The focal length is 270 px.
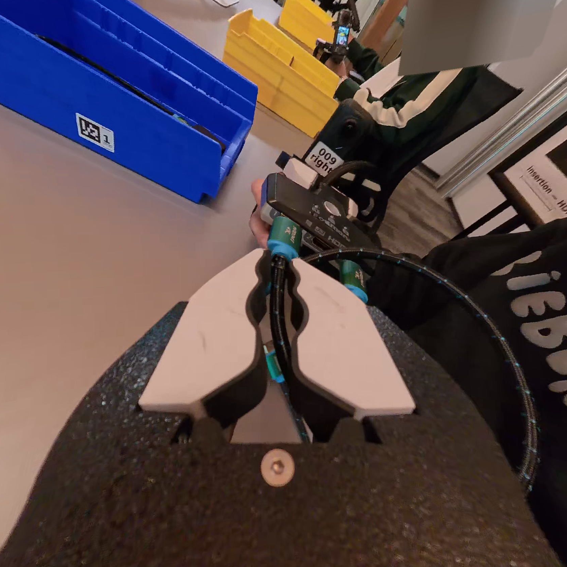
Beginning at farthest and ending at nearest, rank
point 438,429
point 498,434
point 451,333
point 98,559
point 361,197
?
point 361,197 → point 451,333 → point 498,434 → point 438,429 → point 98,559

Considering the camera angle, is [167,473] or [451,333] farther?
[451,333]

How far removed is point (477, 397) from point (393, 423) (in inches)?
13.01

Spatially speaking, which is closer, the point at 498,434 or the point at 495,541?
the point at 495,541

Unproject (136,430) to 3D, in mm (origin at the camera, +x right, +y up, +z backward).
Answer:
(-31, -31, -58)

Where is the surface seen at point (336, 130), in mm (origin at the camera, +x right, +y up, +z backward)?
(59, 173, -307)

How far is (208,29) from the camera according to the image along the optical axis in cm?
73.7

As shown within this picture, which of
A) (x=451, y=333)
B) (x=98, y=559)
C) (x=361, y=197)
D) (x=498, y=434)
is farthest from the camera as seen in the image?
(x=361, y=197)

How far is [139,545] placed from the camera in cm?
4.1

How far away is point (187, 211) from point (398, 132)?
0.830 metres

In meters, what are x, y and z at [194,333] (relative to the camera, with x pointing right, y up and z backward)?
(-0.027, -0.015, -0.082)

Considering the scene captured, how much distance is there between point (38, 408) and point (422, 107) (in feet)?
3.594

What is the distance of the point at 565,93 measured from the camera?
2.744 meters

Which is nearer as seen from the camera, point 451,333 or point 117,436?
point 117,436

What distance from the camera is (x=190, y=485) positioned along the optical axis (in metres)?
0.047

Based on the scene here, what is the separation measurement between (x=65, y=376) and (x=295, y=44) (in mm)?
883

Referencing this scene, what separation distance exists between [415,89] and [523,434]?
3.309 feet

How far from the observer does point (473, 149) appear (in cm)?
357.0

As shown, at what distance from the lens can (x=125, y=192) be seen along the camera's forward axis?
32.9 centimetres

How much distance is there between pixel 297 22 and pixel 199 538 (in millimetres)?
1520

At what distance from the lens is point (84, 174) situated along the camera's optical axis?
1.030 feet

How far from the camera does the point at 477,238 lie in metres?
0.442

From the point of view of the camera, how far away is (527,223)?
575 mm
